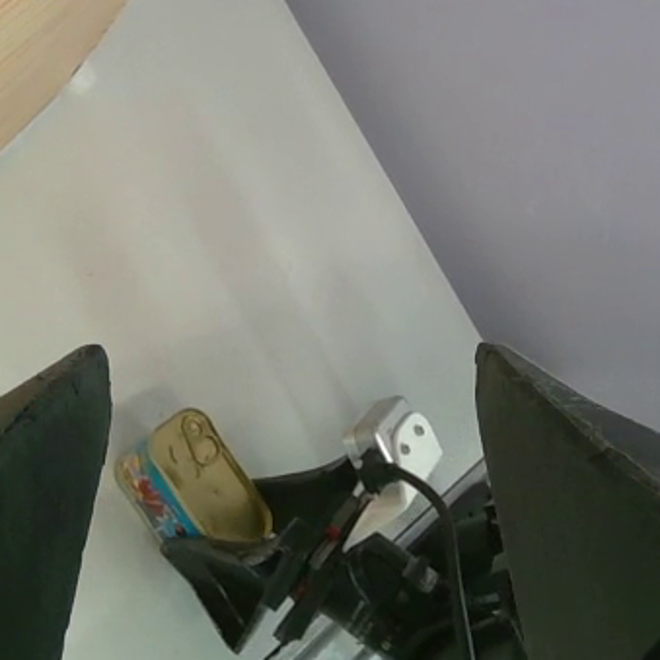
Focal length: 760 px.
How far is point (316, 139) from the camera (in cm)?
84.9
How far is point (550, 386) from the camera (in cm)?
11.6
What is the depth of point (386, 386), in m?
0.727
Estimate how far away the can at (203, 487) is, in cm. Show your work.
Real size ≈ 6.9 cm
Edges: (149, 524), (239, 463)
Size in pixels = √((239 − 149)² + (524 − 463)²) = 109 px
Depth = focal length × real size / size in pixels = 760 × 6.9 / 109 = 48.1 cm
